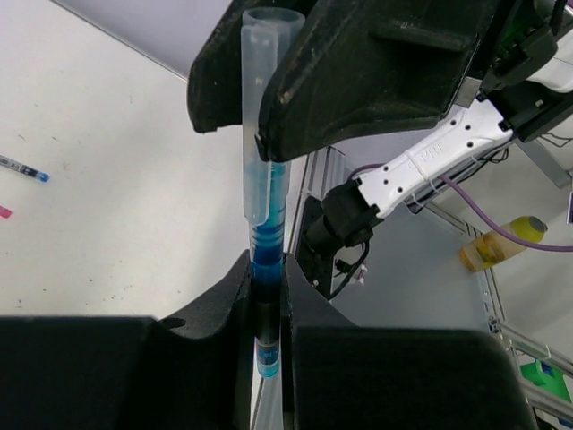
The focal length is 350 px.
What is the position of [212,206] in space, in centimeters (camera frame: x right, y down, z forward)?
(-11.3, -1.7, 54.9)

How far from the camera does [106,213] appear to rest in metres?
0.453

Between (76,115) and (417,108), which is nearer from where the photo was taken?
(417,108)

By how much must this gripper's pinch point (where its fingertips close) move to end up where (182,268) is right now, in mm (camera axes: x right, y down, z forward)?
(-132, 50, 318)

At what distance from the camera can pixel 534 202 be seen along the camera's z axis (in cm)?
87.0

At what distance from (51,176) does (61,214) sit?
2.29 inches

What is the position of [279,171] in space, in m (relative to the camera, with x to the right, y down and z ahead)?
(-0.001, -0.010, 0.080)

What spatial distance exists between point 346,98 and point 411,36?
2.6 centimetres

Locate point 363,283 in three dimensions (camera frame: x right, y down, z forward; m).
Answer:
(0.140, 0.119, 0.630)

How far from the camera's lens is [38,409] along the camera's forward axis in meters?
0.029

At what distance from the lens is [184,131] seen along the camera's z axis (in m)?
0.605

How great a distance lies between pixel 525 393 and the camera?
31 millimetres

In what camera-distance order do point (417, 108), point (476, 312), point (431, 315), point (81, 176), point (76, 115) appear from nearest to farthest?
1. point (417, 108)
2. point (81, 176)
3. point (76, 115)
4. point (431, 315)
5. point (476, 312)

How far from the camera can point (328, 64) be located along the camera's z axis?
0.061 metres

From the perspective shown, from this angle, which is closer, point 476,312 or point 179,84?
point 179,84

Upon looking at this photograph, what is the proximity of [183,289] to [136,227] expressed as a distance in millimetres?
103

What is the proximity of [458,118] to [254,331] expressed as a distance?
1.396 feet

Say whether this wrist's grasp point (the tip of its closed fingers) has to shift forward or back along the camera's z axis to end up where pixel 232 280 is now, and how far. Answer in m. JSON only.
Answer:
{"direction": "back", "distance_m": 0.043}

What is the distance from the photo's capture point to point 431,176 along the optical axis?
1.505ft

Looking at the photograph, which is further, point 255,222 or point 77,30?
point 77,30

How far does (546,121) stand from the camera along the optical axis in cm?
39.1

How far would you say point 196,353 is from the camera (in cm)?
4.5

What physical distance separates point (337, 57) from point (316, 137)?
1.5 cm

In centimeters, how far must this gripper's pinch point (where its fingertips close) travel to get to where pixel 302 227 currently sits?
46.2

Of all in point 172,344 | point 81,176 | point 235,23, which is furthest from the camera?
point 81,176

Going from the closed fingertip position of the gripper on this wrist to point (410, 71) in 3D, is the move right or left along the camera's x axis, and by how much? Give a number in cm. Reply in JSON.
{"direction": "right", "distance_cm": 4.5}

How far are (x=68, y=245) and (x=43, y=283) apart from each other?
0.051m
